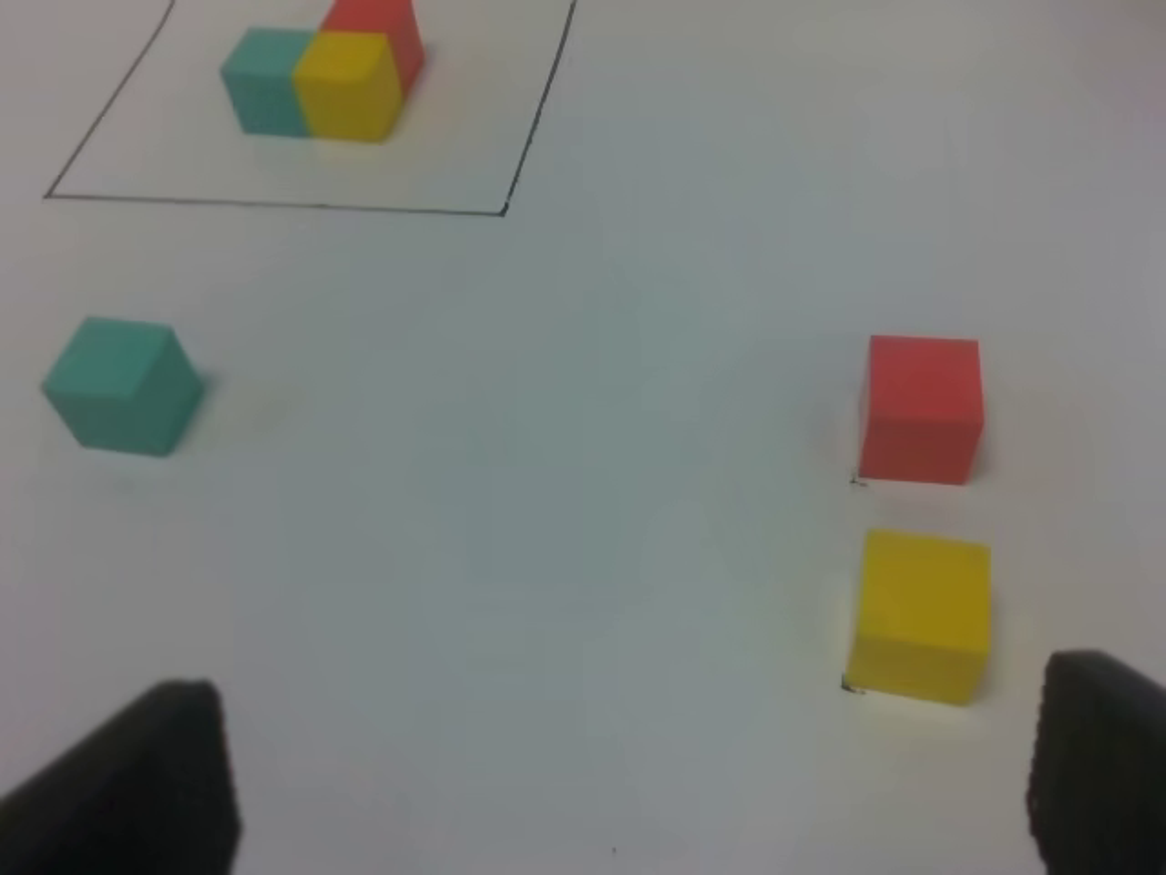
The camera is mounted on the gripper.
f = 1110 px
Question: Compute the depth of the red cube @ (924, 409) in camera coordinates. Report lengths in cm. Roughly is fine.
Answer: About 41 centimeters

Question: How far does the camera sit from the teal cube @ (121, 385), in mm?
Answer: About 445 millimeters

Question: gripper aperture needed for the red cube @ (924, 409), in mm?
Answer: About 41 millimeters

